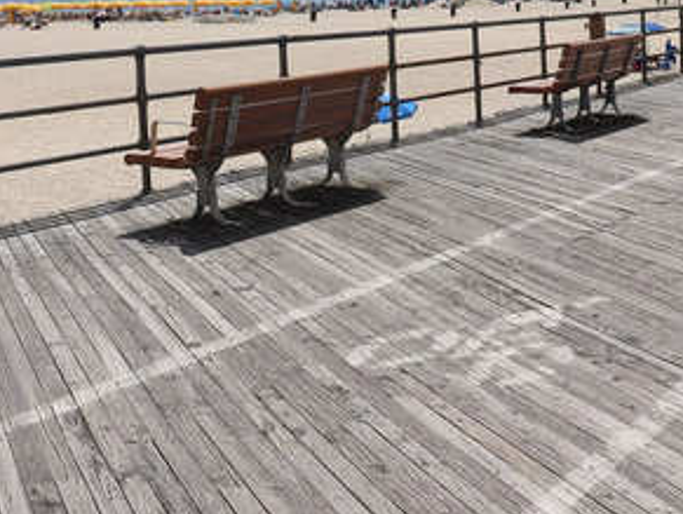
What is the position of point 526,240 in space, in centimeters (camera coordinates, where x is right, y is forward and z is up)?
(119, 669, 11)

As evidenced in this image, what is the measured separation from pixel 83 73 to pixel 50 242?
30.4 metres

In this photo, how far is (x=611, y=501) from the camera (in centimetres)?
342

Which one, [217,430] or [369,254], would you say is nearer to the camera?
[217,430]

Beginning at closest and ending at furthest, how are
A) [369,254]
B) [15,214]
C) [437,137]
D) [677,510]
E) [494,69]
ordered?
[677,510], [369,254], [437,137], [15,214], [494,69]

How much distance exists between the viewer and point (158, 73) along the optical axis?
35.2 m

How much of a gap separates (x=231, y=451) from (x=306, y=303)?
5.77ft

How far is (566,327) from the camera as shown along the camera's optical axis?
199 inches

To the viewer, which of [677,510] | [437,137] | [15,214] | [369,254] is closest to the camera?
[677,510]

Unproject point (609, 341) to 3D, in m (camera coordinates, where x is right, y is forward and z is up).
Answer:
(1.24, 4.88, -0.39)

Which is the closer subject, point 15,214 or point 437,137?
point 437,137

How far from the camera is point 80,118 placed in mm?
23954

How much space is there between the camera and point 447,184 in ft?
27.9

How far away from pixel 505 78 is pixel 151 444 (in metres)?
26.1

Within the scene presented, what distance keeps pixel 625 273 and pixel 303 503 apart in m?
3.17

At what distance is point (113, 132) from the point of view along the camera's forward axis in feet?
69.6

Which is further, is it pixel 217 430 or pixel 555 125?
pixel 555 125

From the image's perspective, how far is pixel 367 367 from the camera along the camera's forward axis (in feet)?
14.9

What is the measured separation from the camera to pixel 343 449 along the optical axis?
149 inches

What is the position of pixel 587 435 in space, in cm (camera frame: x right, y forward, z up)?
(91, 390, -66)

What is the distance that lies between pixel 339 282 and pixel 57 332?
1.61m

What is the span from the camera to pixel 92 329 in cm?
503

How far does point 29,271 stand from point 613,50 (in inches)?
289
